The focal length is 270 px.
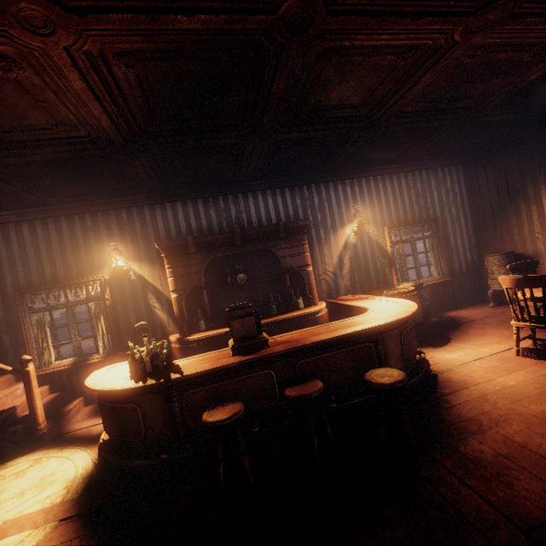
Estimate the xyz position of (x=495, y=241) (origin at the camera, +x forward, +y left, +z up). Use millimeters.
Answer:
(6957, -5663, 815)

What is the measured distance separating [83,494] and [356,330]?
3.50 metres

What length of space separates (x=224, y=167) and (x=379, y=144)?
3.04 meters

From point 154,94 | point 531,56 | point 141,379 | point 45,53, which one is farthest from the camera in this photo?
point 531,56

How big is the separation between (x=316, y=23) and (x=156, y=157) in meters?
2.84

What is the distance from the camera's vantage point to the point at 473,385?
3514 mm

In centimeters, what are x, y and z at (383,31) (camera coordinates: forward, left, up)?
(256, -104, 227)

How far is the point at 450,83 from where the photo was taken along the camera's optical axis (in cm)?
366

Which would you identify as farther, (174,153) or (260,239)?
(260,239)

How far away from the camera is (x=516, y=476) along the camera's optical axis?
7.03 ft

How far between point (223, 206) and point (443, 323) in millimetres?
5559

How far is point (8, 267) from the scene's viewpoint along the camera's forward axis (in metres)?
5.20

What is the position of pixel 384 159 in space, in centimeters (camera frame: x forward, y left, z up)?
(636, -259, 263)

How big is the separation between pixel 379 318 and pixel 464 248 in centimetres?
525

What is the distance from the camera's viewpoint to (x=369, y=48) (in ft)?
9.00

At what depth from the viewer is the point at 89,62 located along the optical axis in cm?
229

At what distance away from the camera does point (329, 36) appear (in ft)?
8.20

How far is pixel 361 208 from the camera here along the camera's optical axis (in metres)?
6.77

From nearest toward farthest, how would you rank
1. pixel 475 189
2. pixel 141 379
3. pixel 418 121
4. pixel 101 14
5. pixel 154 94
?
pixel 101 14
pixel 154 94
pixel 141 379
pixel 418 121
pixel 475 189

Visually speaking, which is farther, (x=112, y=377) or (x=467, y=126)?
(x=467, y=126)

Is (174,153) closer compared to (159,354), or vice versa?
(159,354)

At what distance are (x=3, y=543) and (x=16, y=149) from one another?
405cm

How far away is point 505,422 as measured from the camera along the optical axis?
2.74 m
